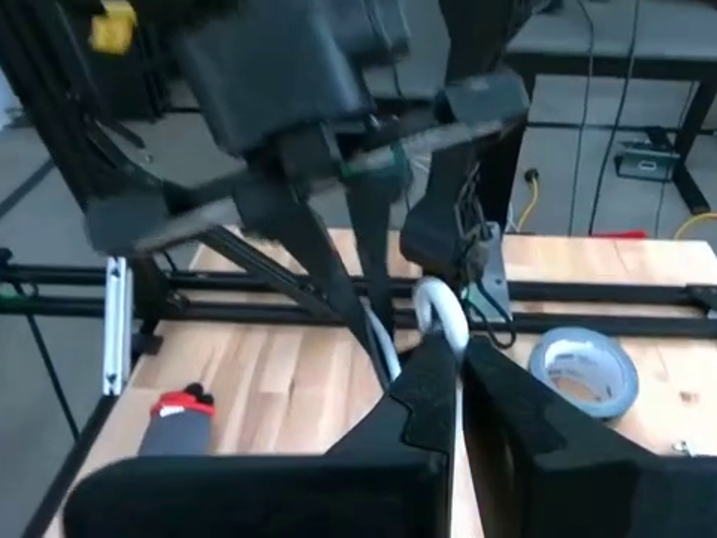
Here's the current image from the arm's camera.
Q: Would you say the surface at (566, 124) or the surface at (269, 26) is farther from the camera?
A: The surface at (566, 124).
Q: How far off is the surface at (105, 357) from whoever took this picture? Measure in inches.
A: About 22.6 in.
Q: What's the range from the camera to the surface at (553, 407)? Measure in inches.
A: About 2.6 in.
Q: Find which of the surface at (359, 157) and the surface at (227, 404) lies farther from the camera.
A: The surface at (227, 404).
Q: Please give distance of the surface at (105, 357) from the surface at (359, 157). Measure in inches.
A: About 19.5 in.
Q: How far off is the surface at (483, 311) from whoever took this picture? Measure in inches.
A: About 22.9 in.
